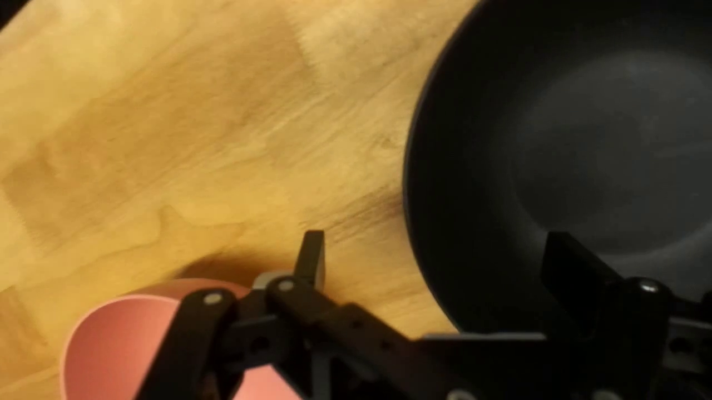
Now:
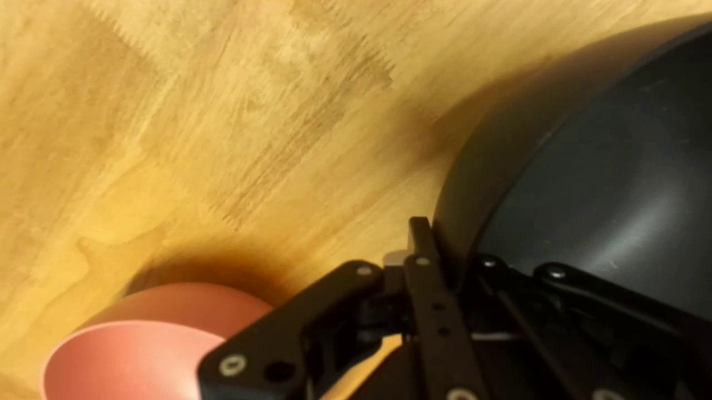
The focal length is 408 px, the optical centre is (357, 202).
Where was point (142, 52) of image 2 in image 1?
[310, 62]
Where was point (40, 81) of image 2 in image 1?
[208, 56]
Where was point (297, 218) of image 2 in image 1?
[380, 266]
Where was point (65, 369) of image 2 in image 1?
[97, 325]
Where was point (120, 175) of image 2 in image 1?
[233, 162]
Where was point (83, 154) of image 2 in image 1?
[210, 131]
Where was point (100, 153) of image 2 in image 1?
[226, 136]
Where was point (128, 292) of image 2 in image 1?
[181, 275]
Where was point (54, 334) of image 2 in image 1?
[91, 286]
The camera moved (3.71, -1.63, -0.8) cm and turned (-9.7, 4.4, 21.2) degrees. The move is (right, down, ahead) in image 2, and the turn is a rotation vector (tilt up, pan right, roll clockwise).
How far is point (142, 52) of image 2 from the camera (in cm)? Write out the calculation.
Match in image 1: (310, 62)
Lens distortion: small
Corrected for the turn = (310, 62) rotated by (9.7, -4.4, -21.2) degrees = (208, 14)
Parallax in x = 208 - 142 = 66 px
Pixels from centre = 208 - 357 = -149 px
Depth = (focal length · move right - pixels from centre · move ahead) / parallax = (408 · 3.71 - (-149) · (-0.8)) / 66 = (1513.68 - 119.2) / 66 = 1394.48 / 66 = 21.1 cm
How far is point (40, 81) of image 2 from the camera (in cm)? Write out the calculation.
Match in image 1: (208, 56)
Lens distortion: small
Corrected for the turn = (208, 56) rotated by (9.7, -4.4, -21.2) degrees = (99, 46)
Parallax in x = 99 - 40 = 59 px
Pixels from centre = 99 - 357 = -258 px
Depth = (focal length · move right - pixels from centre · move ahead) / parallax = (408 · 3.71 - (-258) · (-0.8)) / 59 = (1513.68 - 206.4) / 59 = 1307.28 / 59 = 22.2 cm
